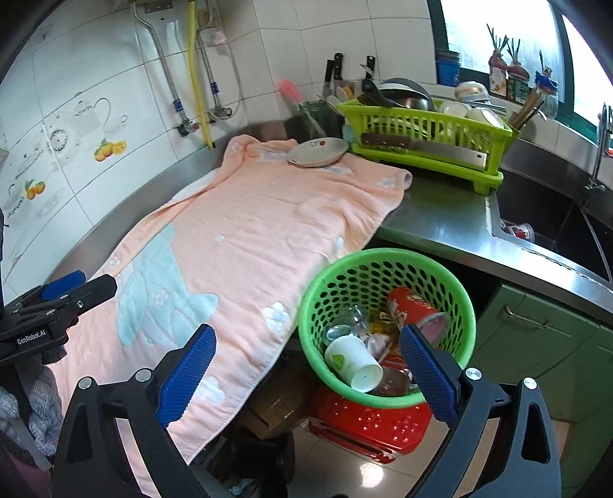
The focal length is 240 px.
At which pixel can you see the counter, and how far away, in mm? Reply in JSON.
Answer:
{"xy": [441, 226], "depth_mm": 385}

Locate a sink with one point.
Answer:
[556,226]

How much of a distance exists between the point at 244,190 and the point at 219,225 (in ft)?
0.487

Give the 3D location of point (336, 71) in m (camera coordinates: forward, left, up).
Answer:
(0.649, -0.114, 0.684)

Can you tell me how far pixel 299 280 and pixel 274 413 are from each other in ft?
1.970

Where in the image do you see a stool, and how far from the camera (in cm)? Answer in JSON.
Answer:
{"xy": [368, 421], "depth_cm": 41.1}

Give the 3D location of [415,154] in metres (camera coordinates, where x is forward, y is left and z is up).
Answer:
(0.464, -0.254, 0.245)

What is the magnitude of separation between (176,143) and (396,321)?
29.47 inches

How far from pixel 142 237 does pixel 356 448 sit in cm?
89.7

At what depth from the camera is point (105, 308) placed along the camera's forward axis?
374mm

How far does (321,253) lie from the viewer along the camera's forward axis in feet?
1.266

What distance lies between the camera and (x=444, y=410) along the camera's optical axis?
0.199ft

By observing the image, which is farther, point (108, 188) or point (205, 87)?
point (205, 87)

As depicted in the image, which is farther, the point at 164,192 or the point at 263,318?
the point at 164,192

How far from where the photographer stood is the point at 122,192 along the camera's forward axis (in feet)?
1.606

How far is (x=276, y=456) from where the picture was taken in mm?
568

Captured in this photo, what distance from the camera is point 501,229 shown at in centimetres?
34.5

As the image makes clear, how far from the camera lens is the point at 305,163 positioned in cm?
61.2

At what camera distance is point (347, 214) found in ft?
1.424

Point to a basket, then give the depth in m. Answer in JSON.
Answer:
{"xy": [387, 268], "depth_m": 0.419}

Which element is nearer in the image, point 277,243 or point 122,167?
point 277,243
